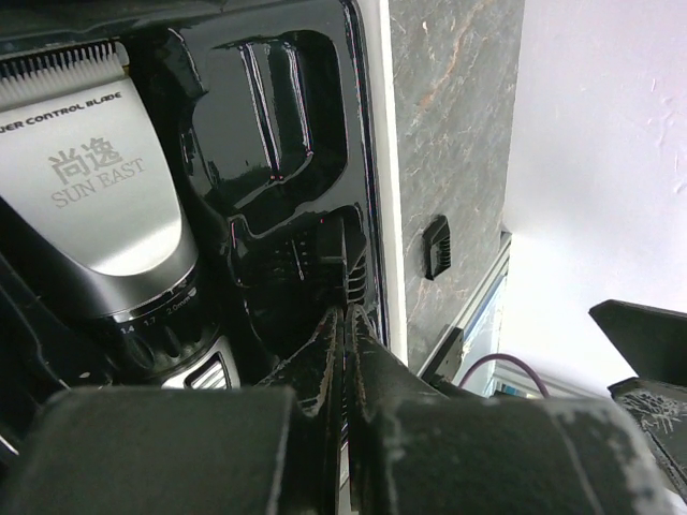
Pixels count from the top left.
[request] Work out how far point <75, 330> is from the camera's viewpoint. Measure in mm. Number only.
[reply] 92
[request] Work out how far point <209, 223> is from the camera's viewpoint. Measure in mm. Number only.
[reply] 119
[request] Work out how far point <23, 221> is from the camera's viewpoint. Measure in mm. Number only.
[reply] 84
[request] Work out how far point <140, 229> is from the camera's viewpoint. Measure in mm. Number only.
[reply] 101
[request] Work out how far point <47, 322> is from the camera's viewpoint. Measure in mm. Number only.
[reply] 85
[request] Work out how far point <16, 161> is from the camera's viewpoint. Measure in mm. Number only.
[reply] 83
